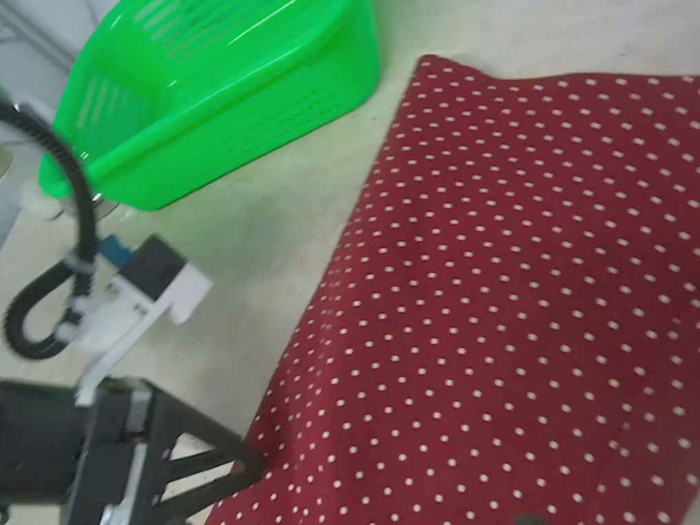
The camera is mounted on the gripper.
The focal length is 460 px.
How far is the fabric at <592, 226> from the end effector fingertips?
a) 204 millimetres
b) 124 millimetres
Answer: a
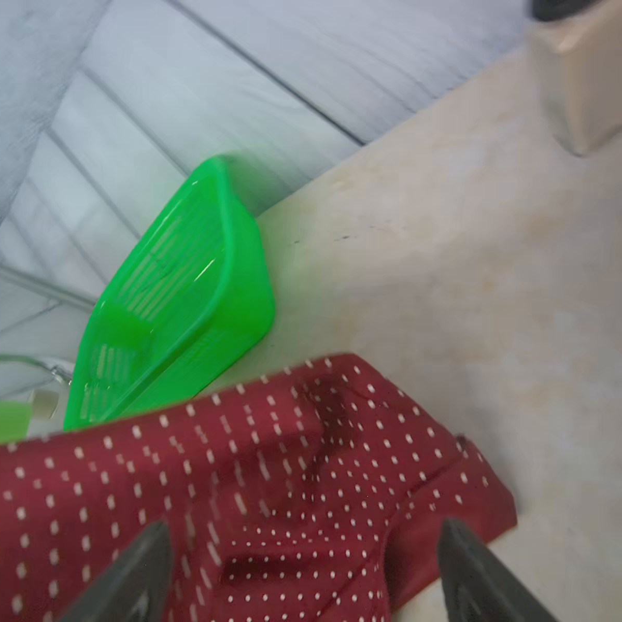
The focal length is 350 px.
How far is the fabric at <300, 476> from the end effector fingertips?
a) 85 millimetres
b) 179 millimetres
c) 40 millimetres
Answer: a
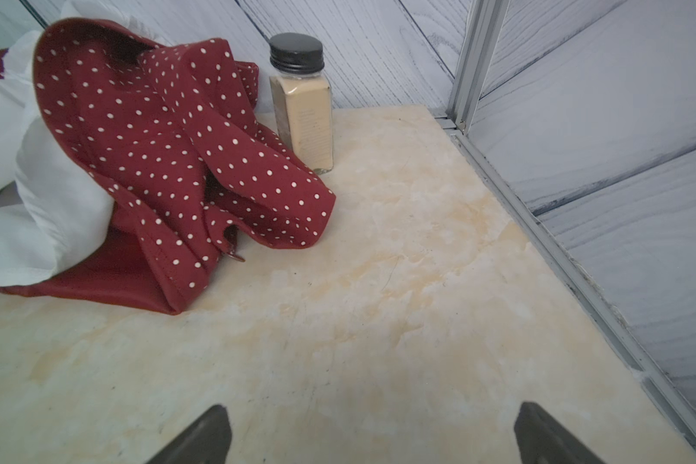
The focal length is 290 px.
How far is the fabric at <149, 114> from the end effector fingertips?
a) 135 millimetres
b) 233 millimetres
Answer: b
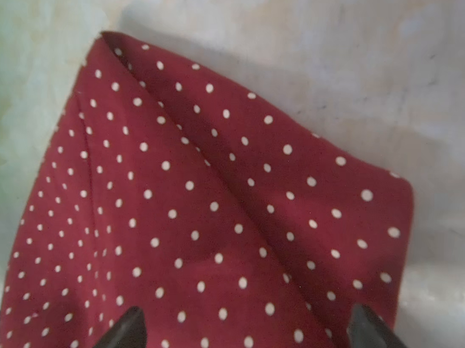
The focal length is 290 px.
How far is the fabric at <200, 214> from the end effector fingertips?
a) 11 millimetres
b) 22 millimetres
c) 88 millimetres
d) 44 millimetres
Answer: d
